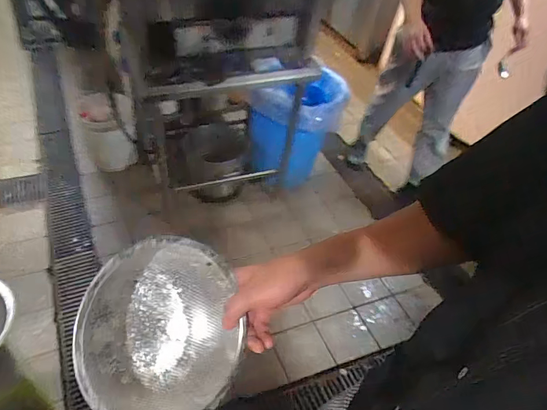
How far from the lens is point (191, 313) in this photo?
1.446ft

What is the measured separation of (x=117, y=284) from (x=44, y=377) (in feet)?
4.027

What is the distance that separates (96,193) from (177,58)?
91.9cm

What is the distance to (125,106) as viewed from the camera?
170.9 centimetres

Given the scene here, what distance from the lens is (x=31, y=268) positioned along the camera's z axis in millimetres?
1615

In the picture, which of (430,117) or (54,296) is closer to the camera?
(54,296)

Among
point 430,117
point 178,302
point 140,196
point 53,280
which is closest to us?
point 178,302

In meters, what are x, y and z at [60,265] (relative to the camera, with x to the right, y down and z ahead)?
(-0.975, 0.273, 1.586)

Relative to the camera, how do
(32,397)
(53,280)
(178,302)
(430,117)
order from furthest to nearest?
(430,117) > (53,280) > (32,397) > (178,302)

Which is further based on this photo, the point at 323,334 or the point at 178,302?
the point at 323,334

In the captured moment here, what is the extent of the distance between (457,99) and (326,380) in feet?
5.204

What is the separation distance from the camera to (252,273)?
0.423 meters

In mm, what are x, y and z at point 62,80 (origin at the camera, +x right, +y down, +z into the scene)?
(-1384, -811, 2405)

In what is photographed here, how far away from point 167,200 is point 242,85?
719mm

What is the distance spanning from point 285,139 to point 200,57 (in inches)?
32.26

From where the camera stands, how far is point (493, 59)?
6.947 feet

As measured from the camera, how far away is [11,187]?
1908 millimetres

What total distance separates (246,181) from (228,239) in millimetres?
320

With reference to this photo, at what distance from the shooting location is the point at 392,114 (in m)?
2.353

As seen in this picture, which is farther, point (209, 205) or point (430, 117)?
point (430, 117)

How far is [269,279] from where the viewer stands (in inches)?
16.34

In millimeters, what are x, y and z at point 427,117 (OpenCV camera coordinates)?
(800, -450, 2244)

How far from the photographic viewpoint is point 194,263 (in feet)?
1.391
